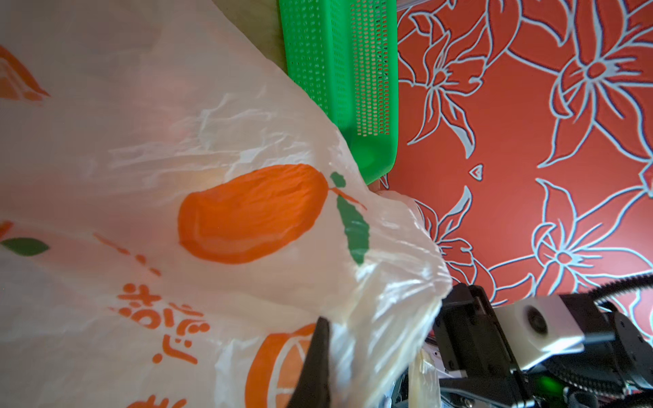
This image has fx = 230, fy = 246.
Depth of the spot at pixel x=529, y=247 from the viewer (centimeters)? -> 61.1 centimeters
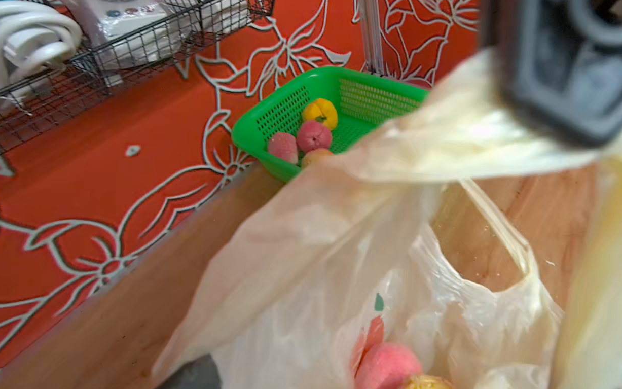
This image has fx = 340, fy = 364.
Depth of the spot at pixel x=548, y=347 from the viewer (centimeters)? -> 24.7 centimeters
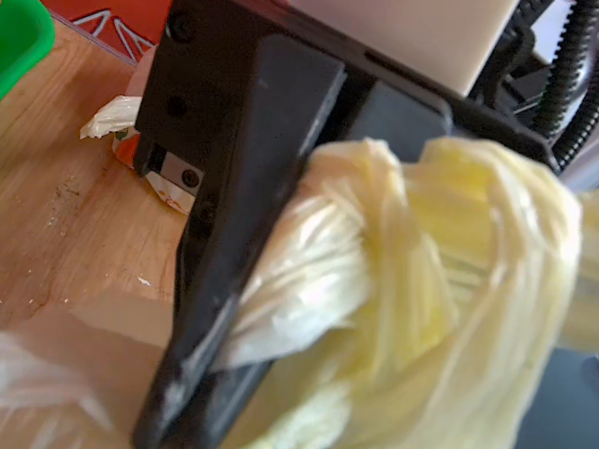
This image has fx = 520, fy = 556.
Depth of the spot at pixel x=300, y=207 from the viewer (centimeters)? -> 9.3 centimeters
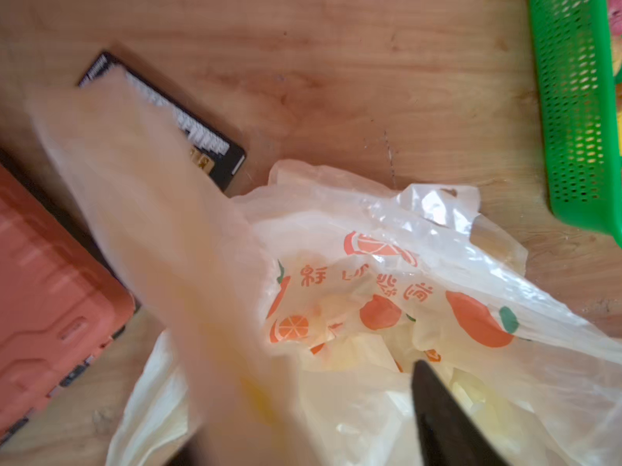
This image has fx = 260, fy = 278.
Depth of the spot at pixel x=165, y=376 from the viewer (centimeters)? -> 24.3 centimeters
